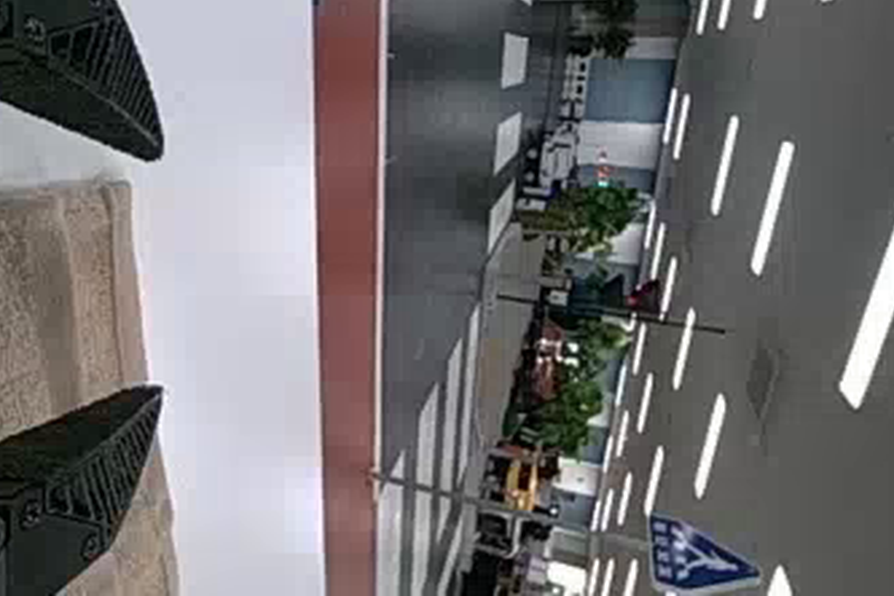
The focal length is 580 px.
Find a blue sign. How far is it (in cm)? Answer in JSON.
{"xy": [696, 567], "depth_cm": 276.3}
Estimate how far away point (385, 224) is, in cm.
324.4
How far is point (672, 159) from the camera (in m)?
11.822
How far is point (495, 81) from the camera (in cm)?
582.2
